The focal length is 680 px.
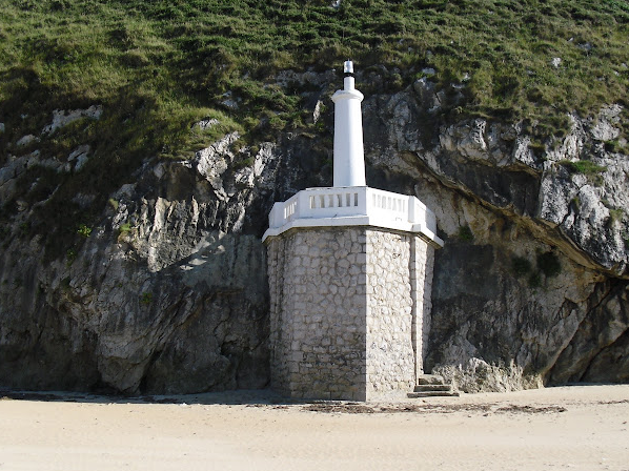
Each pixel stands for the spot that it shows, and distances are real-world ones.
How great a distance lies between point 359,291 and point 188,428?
603 centimetres

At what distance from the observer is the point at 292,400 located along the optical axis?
17.4m

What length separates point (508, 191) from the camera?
1990 cm

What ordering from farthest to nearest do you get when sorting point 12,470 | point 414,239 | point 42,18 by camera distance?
point 42,18 > point 414,239 > point 12,470

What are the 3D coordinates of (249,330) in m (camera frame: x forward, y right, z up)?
(19.37, -1.82, -2.69)

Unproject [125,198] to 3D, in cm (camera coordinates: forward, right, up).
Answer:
(2068, -562, 111)

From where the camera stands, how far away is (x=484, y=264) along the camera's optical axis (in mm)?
20246

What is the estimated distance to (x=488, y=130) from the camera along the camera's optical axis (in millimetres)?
20552

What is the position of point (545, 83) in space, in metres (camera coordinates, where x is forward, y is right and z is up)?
(22.41, 7.70, 5.07)

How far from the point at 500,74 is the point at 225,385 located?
1349cm

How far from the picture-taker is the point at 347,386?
17.0m

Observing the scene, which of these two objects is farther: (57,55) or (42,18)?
(42,18)

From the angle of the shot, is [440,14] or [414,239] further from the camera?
[440,14]

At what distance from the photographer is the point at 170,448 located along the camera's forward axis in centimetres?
1081

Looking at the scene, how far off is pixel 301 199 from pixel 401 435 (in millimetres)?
7945

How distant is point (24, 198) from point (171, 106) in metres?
5.77

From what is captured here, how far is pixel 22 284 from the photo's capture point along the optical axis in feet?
70.4

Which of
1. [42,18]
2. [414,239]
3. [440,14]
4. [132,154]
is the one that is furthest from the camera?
[42,18]

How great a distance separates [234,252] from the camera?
2011 cm

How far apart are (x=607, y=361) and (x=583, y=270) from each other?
9.35 feet

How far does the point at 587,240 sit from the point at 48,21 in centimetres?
2669

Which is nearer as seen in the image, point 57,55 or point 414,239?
point 414,239

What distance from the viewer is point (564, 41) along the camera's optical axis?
1019 inches
